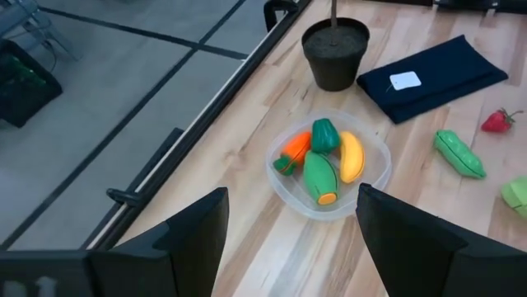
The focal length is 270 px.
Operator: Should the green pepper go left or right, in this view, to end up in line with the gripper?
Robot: Left.
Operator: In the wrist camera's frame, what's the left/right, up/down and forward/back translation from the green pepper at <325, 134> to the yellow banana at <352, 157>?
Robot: Right 0.040 m, down 0.036 m and back 0.006 m.
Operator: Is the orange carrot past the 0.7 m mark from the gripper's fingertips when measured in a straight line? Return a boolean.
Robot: False
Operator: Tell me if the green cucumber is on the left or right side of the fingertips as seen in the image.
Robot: Right.
